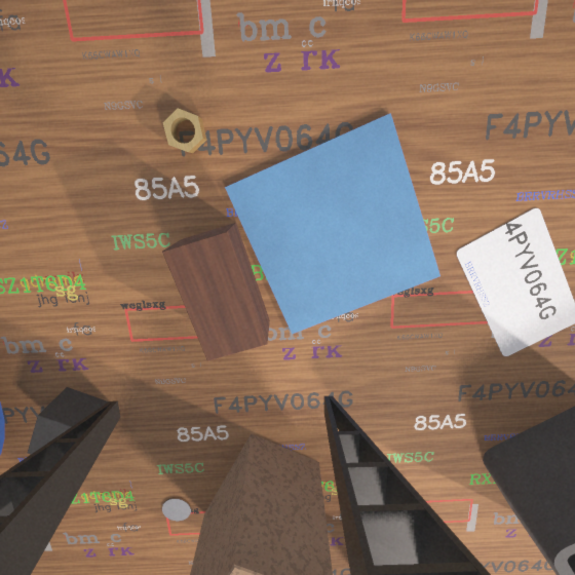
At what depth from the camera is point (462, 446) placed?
0.268 meters

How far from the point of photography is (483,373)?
9.85 inches

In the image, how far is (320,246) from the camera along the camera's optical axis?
21.9 centimetres

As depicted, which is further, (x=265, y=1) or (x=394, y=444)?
(x=394, y=444)

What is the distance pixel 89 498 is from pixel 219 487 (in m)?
0.102

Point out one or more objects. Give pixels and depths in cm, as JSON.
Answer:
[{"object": "nut", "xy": [173, 130], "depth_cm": 19.6}, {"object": "tile", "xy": [337, 225], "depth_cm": 21.5}, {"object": "block", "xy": [219, 291], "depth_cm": 19.2}, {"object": "card", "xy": [519, 282], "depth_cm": 23.0}, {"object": "coin", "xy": [177, 508], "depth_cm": 28.2}, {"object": "box", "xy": [266, 516], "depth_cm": 20.6}]

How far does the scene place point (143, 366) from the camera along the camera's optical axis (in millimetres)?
246

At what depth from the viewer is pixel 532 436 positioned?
0.258m

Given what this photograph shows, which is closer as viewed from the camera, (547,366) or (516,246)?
(516,246)

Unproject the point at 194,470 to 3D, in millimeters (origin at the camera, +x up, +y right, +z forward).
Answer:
(-140, -71, 273)

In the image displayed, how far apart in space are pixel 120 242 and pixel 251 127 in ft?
0.344

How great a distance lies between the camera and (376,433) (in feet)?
0.868

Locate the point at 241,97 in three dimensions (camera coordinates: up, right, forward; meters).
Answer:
(0.105, -0.025, 0.197)

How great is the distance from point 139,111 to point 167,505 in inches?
11.04

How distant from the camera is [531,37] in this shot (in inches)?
7.49

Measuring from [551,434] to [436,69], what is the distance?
251 mm

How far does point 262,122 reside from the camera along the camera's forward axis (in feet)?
0.661

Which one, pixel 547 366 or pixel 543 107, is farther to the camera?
pixel 547 366
